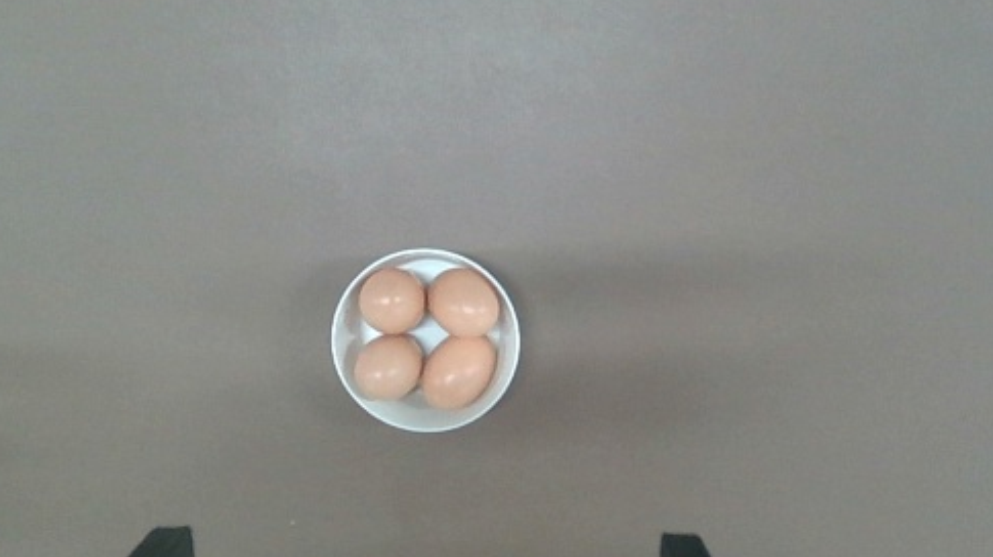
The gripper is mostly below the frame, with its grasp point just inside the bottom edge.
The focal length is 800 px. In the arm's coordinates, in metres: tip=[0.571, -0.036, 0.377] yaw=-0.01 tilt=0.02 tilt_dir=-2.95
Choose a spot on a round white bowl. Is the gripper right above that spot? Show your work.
Round white bowl: at (342, 365)
Where the gripper would land: (473, 298)
Gap right in the picture: about -0.084 m
Gap up in the picture: about -0.044 m
Picture right, in the arm's axes = (cos(yaw), sin(yaw)) = (cos(-0.01), sin(-0.01)) = (1.000, -0.010)
Picture up, in the arm's axes = (-sin(yaw), cos(yaw)) = (0.010, 1.000)
Move = gap right * picture right + gap up * picture up = -0.084 * (1.000, -0.010) + (-0.044) * (0.010, 1.000) = (-0.084, -0.043) m
Target = tip + move = (0.571, -0.036) + (-0.084, -0.043) = (0.487, -0.079) m
Distance to move = sqrt((-0.084)^2 + (-0.043)^2) = 0.094 m
Lined up (within 0.02 m)? 0.094 >= 0.02, so no
